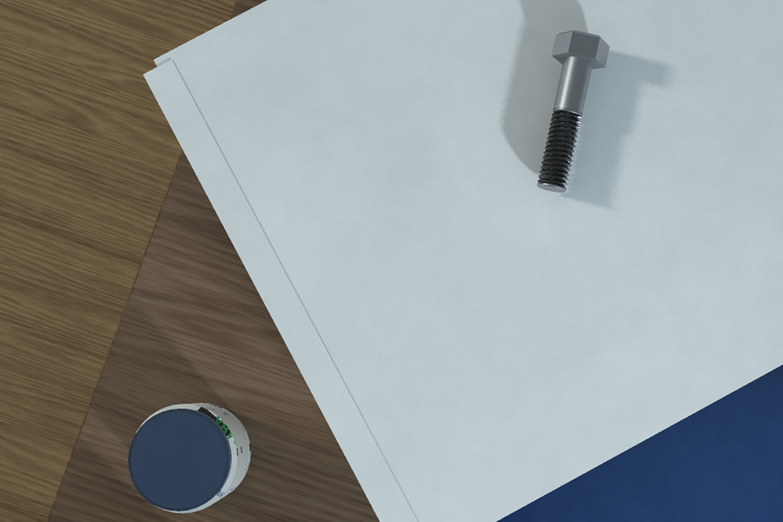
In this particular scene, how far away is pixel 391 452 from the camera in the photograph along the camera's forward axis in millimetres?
521

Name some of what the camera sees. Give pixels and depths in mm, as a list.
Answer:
- bolt [569, 103]: 519 mm

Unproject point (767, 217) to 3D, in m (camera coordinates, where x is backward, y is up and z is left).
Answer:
(-0.530, 0.017, -0.149)

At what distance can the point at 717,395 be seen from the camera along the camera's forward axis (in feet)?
1.717

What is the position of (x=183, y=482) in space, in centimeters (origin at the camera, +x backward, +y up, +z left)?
(-84.9, -14.0, 13.2)

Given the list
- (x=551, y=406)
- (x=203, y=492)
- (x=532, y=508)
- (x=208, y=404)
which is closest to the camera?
(x=551, y=406)

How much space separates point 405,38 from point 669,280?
5.58 inches

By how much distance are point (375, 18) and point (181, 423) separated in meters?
0.395

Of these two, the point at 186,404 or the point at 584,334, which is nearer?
the point at 584,334

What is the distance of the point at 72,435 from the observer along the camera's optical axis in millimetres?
1760

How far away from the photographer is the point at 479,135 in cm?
53.3

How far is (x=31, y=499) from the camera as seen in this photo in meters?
1.751

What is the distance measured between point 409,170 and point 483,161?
3.0cm

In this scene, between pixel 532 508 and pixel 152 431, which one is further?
pixel 152 431

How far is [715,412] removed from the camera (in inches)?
24.68

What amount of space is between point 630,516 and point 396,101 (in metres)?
0.230

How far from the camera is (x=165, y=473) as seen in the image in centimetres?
85.0

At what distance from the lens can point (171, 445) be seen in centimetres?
85.2
